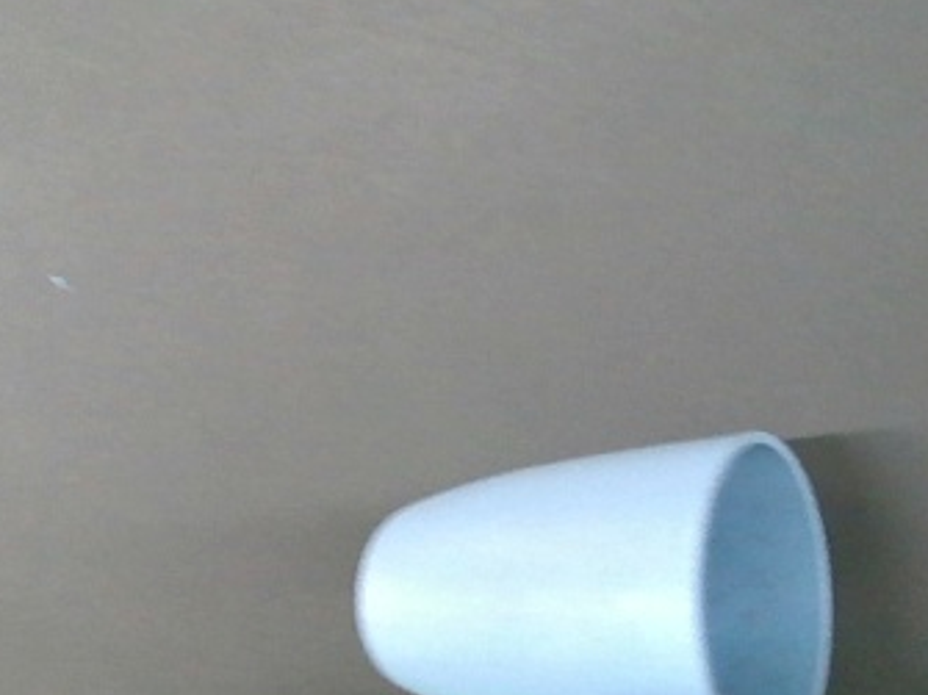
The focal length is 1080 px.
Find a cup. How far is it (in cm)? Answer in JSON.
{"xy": [630, 599], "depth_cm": 22.4}
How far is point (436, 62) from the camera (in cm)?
29.0
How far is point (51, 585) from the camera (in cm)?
44.1
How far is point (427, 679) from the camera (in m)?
0.28
